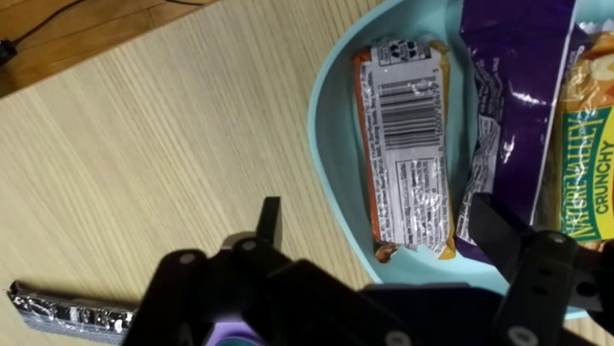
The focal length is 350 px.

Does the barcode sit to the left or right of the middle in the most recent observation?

Right.

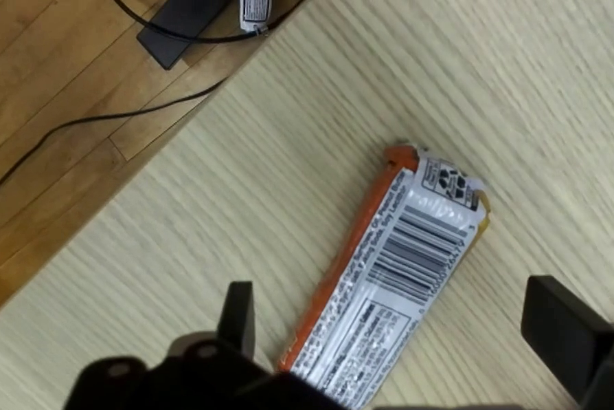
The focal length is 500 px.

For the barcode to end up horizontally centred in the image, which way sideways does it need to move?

Left.

